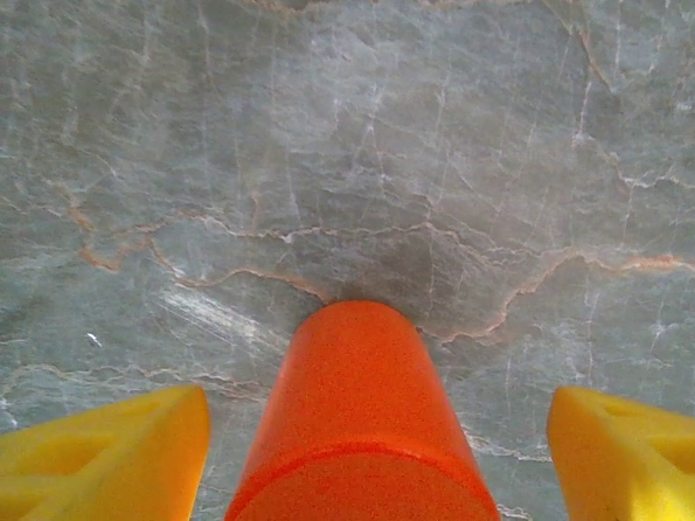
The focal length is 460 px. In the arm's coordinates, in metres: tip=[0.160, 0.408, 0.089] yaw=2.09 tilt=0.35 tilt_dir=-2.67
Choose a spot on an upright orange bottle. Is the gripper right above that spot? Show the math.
Upright orange bottle: pixel (355, 416)
Spot straight below the gripper: (380, 408)
Error right in the image ~ -0.005 m
Error up in the image ~ 0.005 m
Image right, in the arm's axes = (cos(yaw), sin(yaw)) = (cos(2.09), sin(2.09)) = (-0.496, 0.868)
Image up, in the arm's axes = (-sin(yaw), cos(yaw)) = (-0.868, -0.496)
Move = error right * image right + error up * image up = -0.005 * (-0.496, 0.868) + 0.005 * (-0.868, -0.496) = (-0.002, -0.007) m
Goal = tip + move = (0.160, 0.408) + (-0.002, -0.007) = (0.158, 0.401) m
Length of the move = sqrt((-0.002)**2 + (-0.007)**2) = 0.007 m
Lined up (within 0.02 m)? 0.007 < 0.02, so yes
